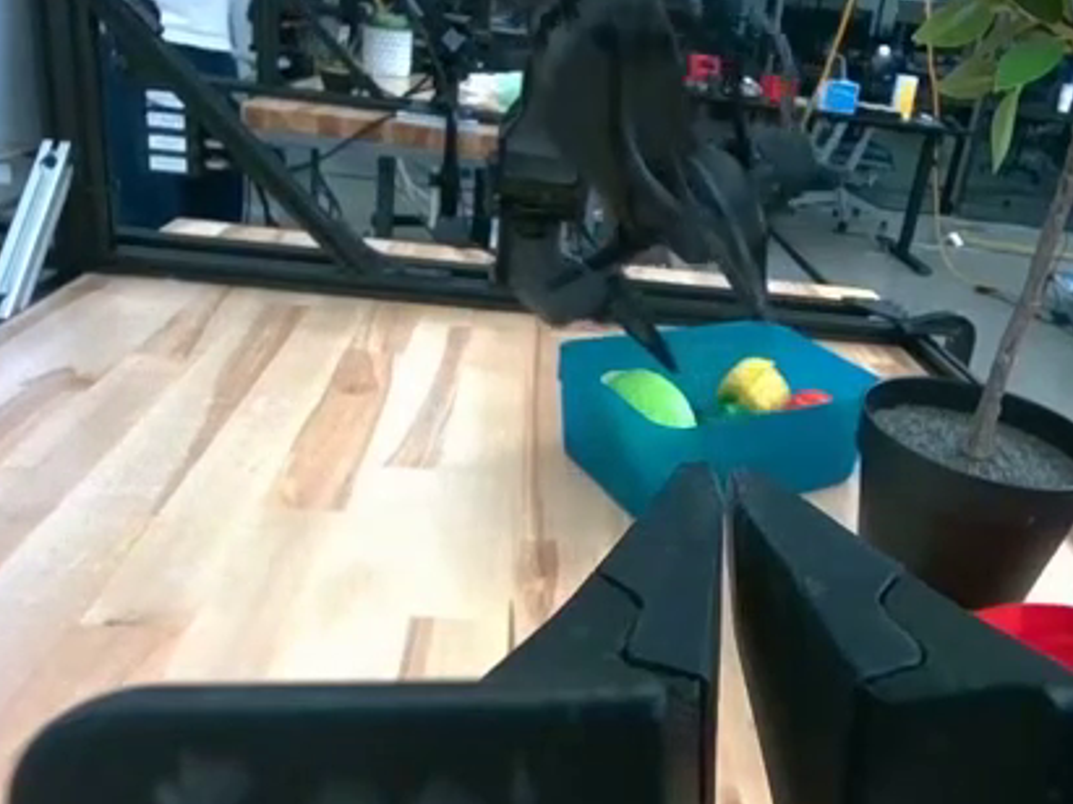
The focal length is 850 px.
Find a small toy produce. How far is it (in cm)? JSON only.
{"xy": [745, 385], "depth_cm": 53.6}
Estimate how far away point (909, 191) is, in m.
5.001
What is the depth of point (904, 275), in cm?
442.4
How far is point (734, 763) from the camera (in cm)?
32.4
